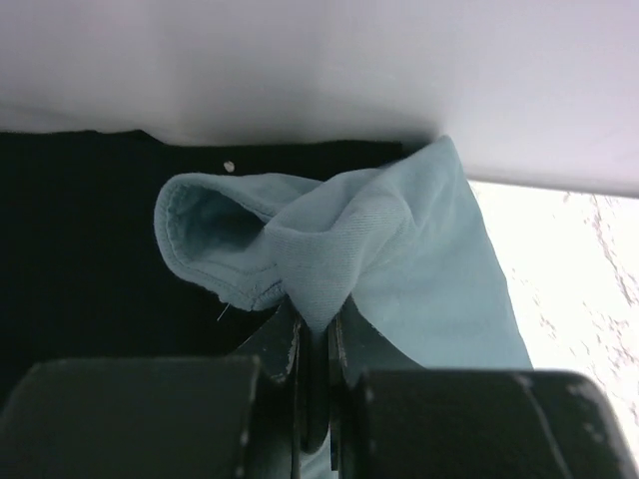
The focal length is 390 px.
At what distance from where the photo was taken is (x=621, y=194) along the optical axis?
368 millimetres

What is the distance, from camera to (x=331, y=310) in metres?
0.106

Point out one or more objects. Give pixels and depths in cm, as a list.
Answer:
- cloth (399, 269): 22.1 cm

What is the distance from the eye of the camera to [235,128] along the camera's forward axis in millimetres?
237

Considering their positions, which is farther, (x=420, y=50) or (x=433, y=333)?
(x=433, y=333)

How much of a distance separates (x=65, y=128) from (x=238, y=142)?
0.331 ft

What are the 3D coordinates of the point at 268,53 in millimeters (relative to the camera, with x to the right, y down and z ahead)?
(-25, -82, 170)

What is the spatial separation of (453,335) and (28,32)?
260 mm

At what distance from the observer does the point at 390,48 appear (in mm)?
168

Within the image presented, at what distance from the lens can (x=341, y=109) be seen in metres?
0.218

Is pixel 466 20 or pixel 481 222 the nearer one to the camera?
pixel 466 20

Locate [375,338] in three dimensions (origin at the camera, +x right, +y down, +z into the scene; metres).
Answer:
(0.012, 0.022, 0.089)

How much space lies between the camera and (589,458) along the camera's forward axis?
2.9cm

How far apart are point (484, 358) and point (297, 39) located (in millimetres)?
219

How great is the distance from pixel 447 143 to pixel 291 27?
132mm

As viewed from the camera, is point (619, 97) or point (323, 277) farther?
point (619, 97)

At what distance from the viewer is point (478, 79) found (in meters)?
0.192

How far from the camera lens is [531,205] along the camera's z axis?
1.089ft
